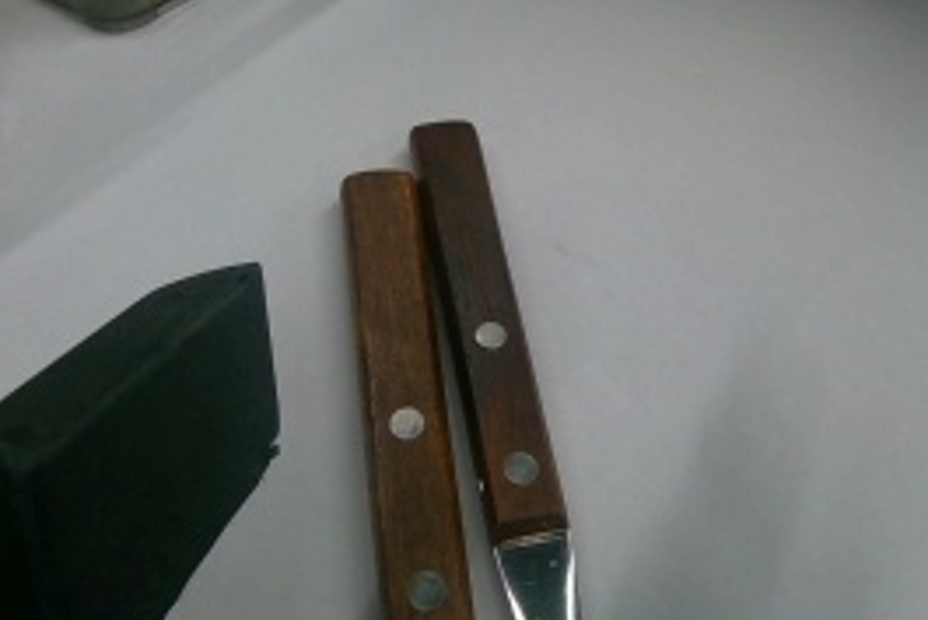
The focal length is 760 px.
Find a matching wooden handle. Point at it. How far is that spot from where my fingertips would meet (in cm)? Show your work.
Where the fingertips would meet: pixel (632, 285), depth ~ 11.2 cm
Matching wooden handle: pixel (411, 460), depth ~ 12.4 cm
Forward = object depth - fingertip depth = 12.4 - 11.2 = 1.2 cm
Right of the fingertips ~ -3.5 cm
Down from the fingertips ~ 3.0 cm
Straight-line distance = sqrt(forward**2 + right**2 + down**2) = sqrt(1.2**2 + (-3.5)**2 + 3.0**2) = 4.8 cm
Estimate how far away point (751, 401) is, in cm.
15.3
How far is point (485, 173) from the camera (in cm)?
16.9
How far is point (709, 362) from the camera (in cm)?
15.7
